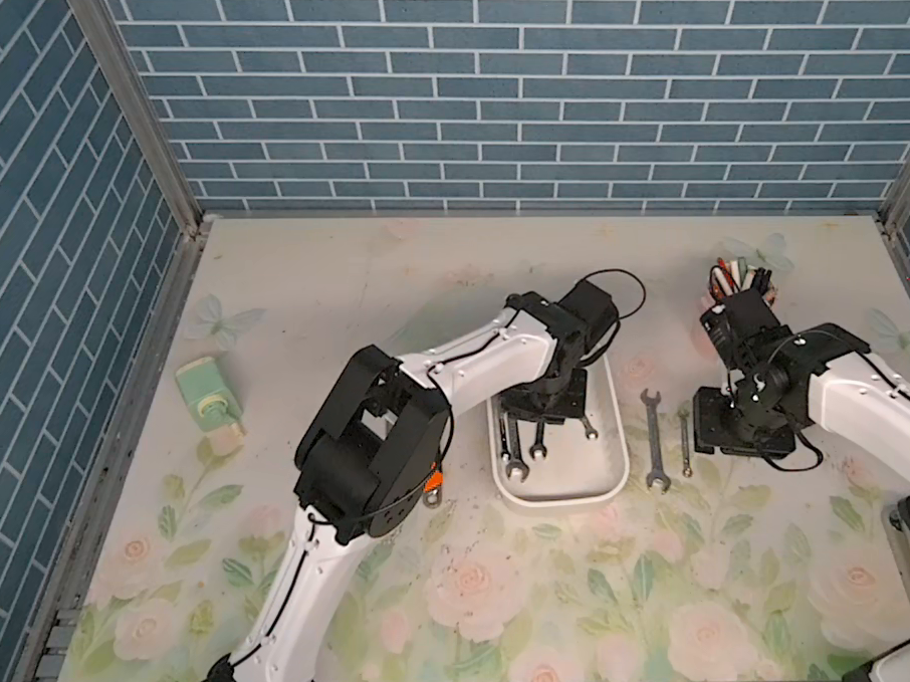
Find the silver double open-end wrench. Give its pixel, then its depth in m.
(656, 477), 0.936 m
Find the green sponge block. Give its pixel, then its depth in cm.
(208, 396), 93.0 cm
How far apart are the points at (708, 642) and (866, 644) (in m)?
0.18
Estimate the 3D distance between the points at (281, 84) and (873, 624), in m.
1.03
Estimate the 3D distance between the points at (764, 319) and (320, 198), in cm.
80.0
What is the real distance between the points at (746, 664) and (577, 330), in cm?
41.5
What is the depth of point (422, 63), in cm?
104.8
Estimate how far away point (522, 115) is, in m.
1.12
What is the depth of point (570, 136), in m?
1.14
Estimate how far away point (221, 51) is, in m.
1.04
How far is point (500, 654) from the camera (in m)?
0.81
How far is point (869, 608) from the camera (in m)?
0.84
